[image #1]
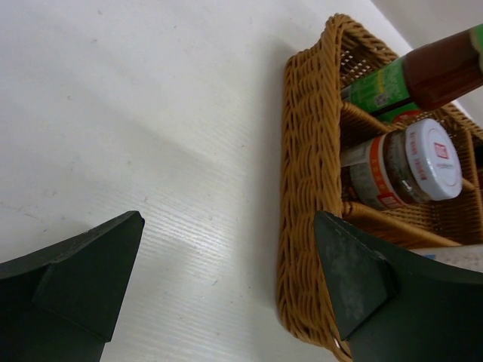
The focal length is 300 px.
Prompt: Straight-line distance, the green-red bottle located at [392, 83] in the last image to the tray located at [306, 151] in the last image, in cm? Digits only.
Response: 9.5

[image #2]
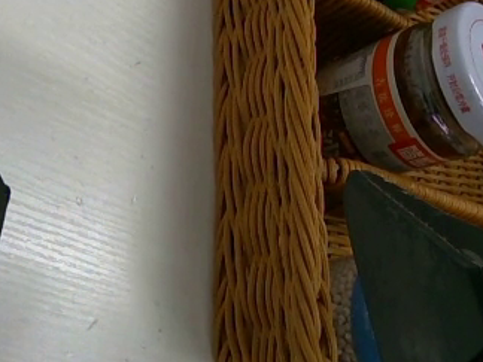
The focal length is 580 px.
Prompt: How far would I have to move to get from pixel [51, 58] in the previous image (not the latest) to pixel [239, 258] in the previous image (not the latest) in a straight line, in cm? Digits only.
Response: 18.1

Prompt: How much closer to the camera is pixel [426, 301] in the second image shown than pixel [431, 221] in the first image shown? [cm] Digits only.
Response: 28.5

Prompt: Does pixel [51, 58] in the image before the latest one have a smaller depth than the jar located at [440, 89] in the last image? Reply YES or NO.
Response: YES

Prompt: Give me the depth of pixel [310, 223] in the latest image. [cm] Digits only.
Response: 21.3

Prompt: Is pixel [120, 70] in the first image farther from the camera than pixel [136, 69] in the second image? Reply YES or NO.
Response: NO

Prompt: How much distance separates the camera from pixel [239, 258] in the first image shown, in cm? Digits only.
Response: 21.9

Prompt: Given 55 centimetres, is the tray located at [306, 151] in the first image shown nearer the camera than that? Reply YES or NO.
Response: YES

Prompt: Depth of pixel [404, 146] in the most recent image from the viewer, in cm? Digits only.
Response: 25.0

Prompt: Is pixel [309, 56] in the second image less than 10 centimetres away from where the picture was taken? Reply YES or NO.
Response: NO

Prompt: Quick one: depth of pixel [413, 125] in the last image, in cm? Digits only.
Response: 24.2

